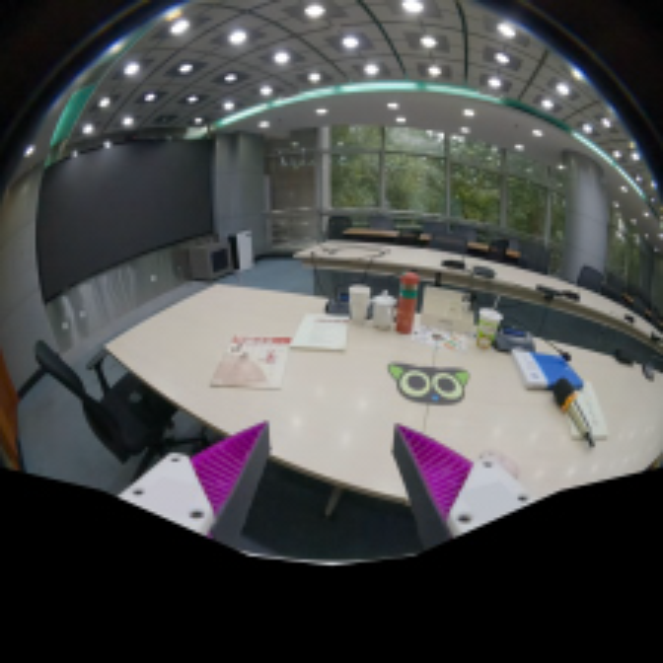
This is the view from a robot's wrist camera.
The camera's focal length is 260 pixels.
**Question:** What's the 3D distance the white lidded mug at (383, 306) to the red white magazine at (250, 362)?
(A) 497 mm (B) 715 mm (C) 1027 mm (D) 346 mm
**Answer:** A

